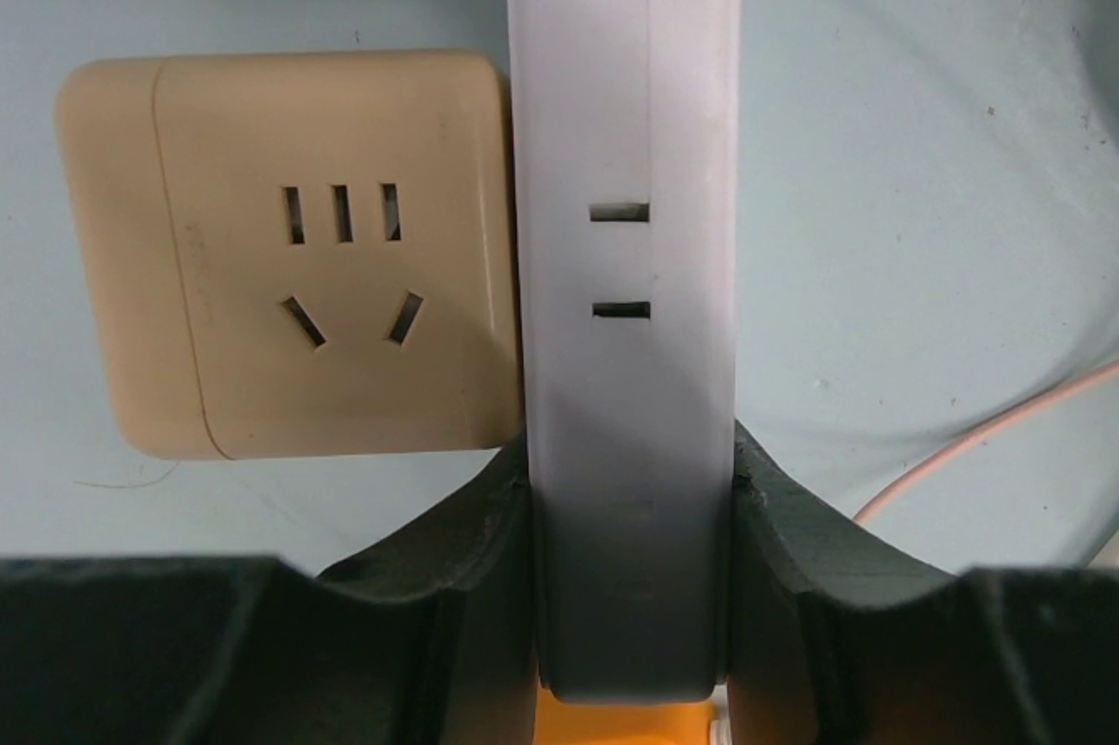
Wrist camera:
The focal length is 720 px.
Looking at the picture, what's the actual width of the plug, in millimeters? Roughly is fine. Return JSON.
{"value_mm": 56}
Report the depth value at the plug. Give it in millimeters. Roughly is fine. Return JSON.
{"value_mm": 92}
